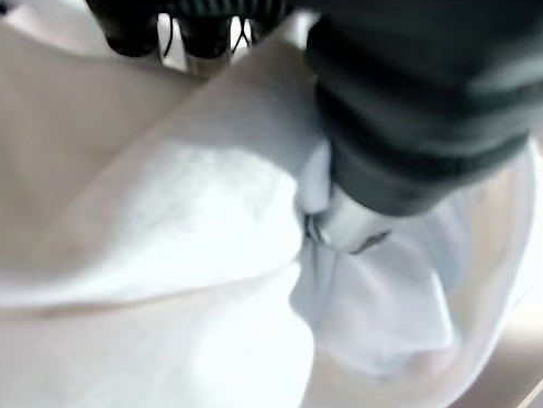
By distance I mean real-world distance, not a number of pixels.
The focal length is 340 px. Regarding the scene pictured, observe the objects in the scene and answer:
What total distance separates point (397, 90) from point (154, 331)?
0.08 m

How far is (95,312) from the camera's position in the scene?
8.2 centimetres

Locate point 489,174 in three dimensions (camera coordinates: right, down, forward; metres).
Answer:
(0.051, -0.007, 0.086)

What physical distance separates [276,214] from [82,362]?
0.200ft

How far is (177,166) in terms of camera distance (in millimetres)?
84

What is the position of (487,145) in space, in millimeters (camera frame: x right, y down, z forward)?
(44, -12, 74)

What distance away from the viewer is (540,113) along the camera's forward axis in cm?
6.9

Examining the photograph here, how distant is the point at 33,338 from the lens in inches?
3.10

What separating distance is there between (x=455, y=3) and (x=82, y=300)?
9.1 centimetres

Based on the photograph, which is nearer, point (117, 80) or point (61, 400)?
point (61, 400)

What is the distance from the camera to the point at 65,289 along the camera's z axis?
78 millimetres

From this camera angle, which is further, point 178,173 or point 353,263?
point 353,263

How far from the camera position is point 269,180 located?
89mm

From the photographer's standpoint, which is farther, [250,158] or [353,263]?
[353,263]

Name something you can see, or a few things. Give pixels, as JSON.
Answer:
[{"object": "white cloth", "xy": [112, 283]}]

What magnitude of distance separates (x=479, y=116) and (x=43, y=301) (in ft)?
0.33

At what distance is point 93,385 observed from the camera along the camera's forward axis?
0.257ft

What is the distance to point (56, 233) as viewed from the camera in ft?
0.28
